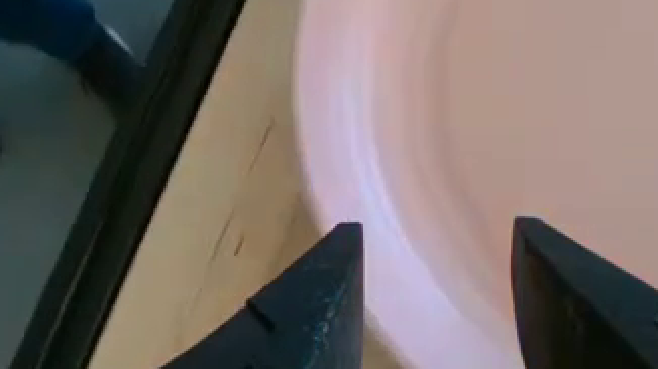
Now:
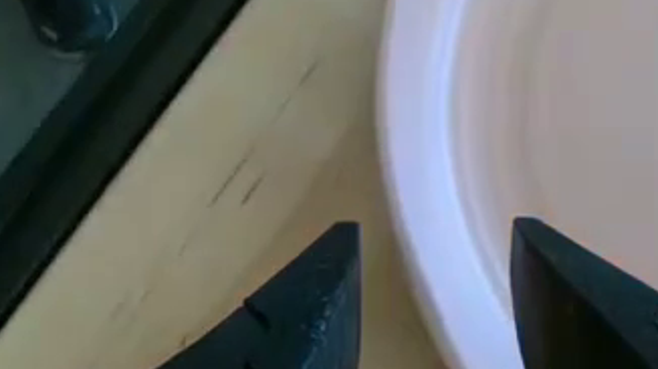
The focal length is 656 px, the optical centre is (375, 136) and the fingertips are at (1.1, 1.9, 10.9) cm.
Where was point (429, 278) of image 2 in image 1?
[374, 307]
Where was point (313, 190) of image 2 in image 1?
[288, 233]
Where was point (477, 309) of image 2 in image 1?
[440, 328]
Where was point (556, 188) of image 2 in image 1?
[491, 205]
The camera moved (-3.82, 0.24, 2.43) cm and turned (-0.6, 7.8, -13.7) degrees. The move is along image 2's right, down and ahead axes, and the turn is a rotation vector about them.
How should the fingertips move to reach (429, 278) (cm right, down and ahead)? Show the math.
In image 1: (374, 307)
Lens distortion: small
Corrected for the turn = (374, 307) rotated by (0.6, -7.8, 13.7) degrees = (245, 286)
Shift in x = 245 − 429 = -184 px
Pixels from centre = 245 − 375 = -130 px
Depth = (focal length × move right − pixels from centre × move ahead) / shift = (656 × (-3.82) − (-130) × 2.43) / (-184) = (-2505.92 − (-315.9)) / (-184) = -2190.02 / (-184) = 11.9 cm
Right of the camera = (x − centre x) × depth / focal length = (429 − 375) × 11.9 / 656 = 1.0 cm
Down from the camera = (y − centre y) × depth / focal length = (278 − 136) × 11.9 / 656 = 2.6 cm
Offset = (right, down, depth) − fingertips = (1.0, 2.6, 11.9) − (1.1, 1.9, 10.9) = (-0.1, 0.7, 1.0) cm
Between the fingers? maybe
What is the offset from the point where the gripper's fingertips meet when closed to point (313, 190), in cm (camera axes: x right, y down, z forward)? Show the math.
In image 1: (288, 233)
Lens distortion: small
Corrected for the turn = (288, 233) rotated by (0.6, -7.8, 13.7) degrees = (175, 194)
Shift in x = 175 − 313 = -138 px
Pixels from centre = 175 − 375 = -200 px
Depth = (focal length × move right − pixels from centre × move ahead) / shift = (656 × (-3.82) − (-200) × 2.43) / (-138) = (-2505.92 − (-486)) / (-138) = -2019.92 / (-138) = 14.6 cm
Right of the camera = (x − centre x) × depth / focal length = (313 − 375) × 14.6 / 656 = -1.4 cm
Down from the camera = (y − centre y) × depth / focal length = (190 − 136) × 14.6 / 656 = 1.2 cm
Offset = (right, down, depth) − fingertips = (-1.4, 1.2, 14.6) − (1.1, 1.9, 10.9) = (-2.5, -0.7, 3.7) cm
Between the fingers? no
